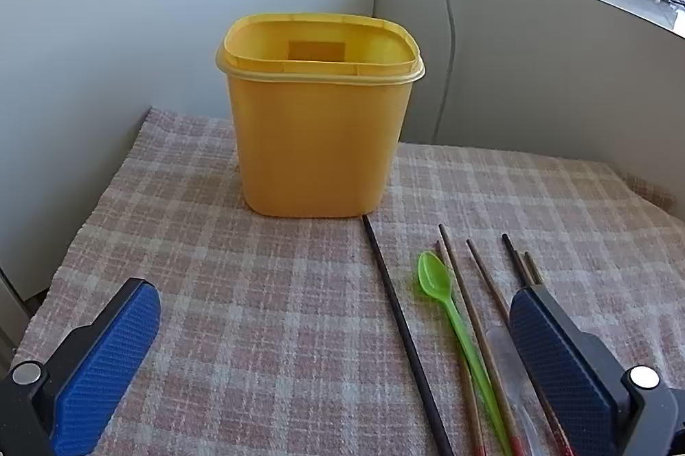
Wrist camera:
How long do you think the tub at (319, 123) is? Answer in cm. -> 17.1 cm
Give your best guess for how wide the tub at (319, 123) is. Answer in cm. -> 12.0 cm
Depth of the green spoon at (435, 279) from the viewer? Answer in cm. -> 28.7 cm
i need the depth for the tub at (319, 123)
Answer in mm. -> 282 mm
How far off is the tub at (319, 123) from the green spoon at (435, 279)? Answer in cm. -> 13.6 cm
